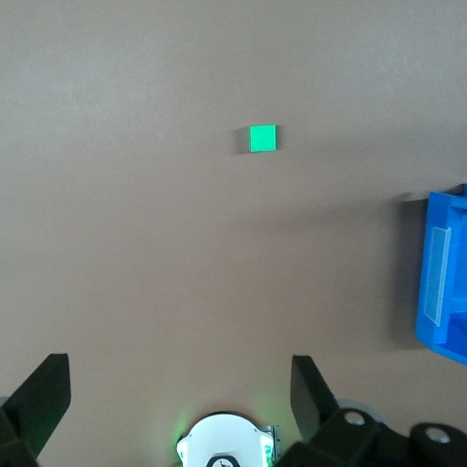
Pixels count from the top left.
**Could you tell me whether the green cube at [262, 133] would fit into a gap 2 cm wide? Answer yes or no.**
No.

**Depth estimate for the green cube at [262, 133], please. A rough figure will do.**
52 cm.

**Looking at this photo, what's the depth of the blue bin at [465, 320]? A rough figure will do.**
60 cm.

